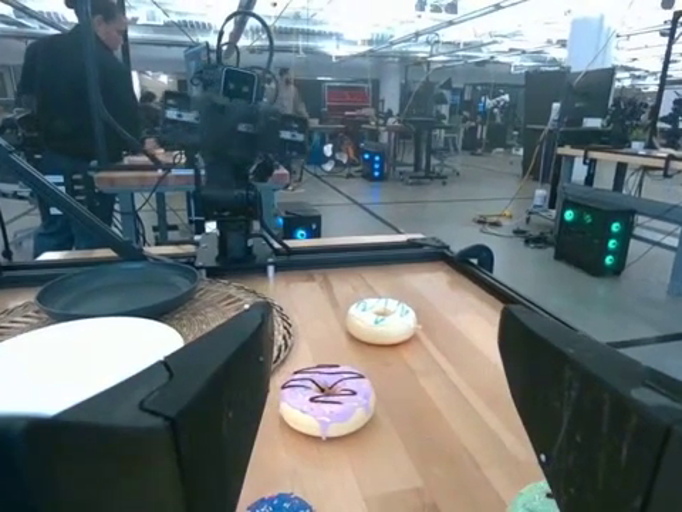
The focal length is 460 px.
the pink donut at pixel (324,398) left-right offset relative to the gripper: 2.8 centimeters left.
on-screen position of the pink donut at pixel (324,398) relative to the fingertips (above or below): Below.
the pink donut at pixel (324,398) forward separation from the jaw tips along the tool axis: 22.1 centimeters.
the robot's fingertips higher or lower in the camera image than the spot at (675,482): Higher.
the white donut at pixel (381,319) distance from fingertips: 43.4 centimeters.
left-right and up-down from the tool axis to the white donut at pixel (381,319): 3.0 centimeters right and 20.4 centimeters down.
